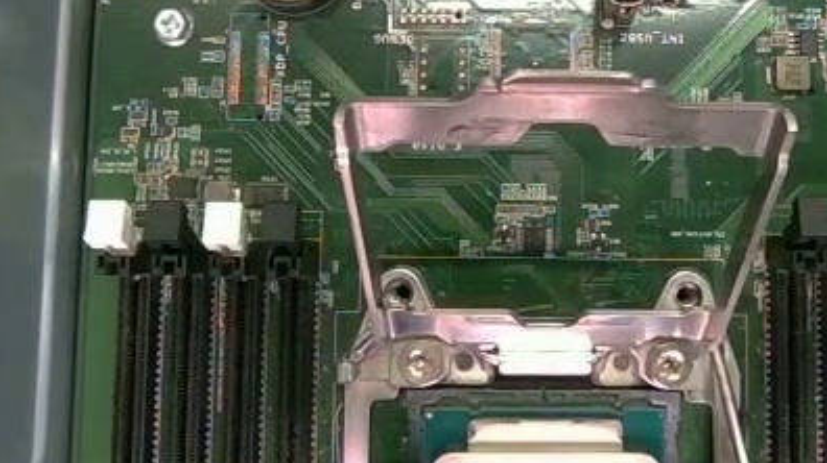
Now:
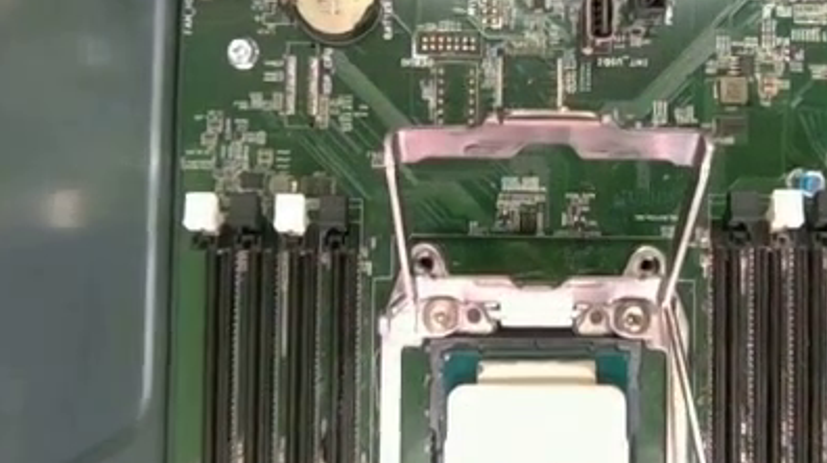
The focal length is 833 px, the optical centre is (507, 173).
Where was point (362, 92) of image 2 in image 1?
[324, 76]
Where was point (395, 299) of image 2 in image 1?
[363, 339]
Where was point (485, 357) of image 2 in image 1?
[479, 415]
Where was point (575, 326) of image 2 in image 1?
[595, 374]
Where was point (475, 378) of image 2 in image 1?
[465, 443]
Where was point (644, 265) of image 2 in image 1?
[681, 295]
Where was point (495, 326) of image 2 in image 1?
[492, 374]
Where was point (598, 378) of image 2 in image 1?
[625, 443]
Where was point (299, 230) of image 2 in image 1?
[235, 248]
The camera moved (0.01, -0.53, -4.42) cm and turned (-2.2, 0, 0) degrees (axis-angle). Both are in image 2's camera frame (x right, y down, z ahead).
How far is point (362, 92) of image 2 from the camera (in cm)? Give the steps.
Match in image 1: (324, 76)
Lens distortion: small
Without the rotation = (324, 76) rotated by (2.2, 0, 0) degrees = (323, 43)
Disparity in y = 43 - 92 = -49 px
Pixels from centre = 43 - 173 = -130 px
Depth = (focal length * move down - pixels from centre * move ahead) / disparity = (833 * (-0.53) - (-130) * (-4.42)) / (-49) = (-441.49 - 574.6) / (-49) = -1016.09 / (-49) = 20.7 cm
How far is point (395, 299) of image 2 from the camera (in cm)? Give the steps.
Match in image 1: (363, 339)
Lens distortion: small
Without the rotation = (363, 339) rotated by (2.2, 0, 0) degrees = (364, 306)
Disparity in x = 364 - 395 = -31 px
Pixels from centre = 364 - 507 = -143 px
Depth = (focal length * move right - pixels from centre * move ahead) / disparity = (833 * 0.01 - (-143) * (-4.42)) / (-31) = (8.33 - 632.06) / (-31) = -623.73 / (-31) = 20.1 cm
